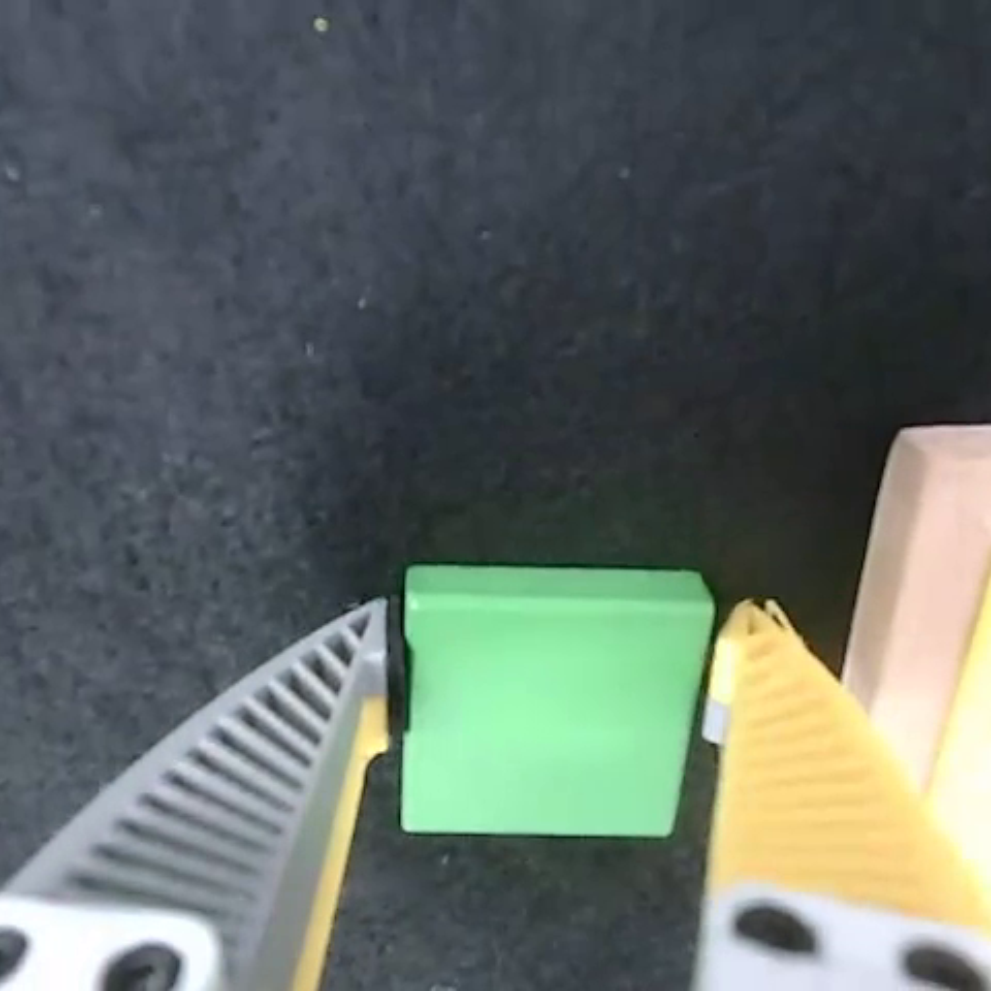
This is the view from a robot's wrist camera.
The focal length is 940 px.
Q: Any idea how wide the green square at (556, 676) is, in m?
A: 0.033 m
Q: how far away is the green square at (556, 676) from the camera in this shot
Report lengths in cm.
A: 10.8 cm
